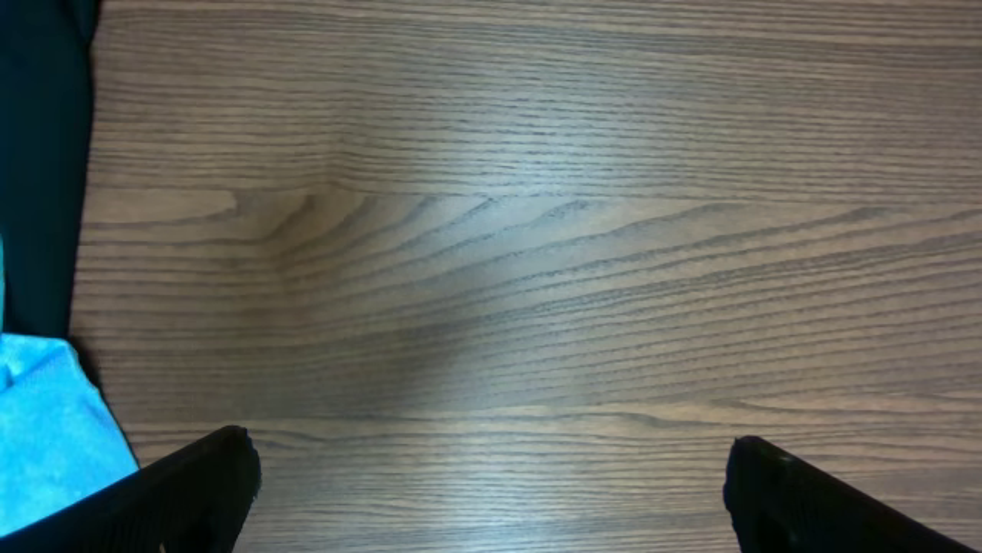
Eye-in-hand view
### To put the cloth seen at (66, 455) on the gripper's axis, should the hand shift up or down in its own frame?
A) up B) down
B

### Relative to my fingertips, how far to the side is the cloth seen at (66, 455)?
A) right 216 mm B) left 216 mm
B

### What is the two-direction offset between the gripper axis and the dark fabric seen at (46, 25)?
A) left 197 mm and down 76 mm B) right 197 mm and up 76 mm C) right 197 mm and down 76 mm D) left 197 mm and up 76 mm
D

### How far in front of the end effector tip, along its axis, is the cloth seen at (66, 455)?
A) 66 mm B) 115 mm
B

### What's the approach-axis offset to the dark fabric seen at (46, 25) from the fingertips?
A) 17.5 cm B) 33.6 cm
A

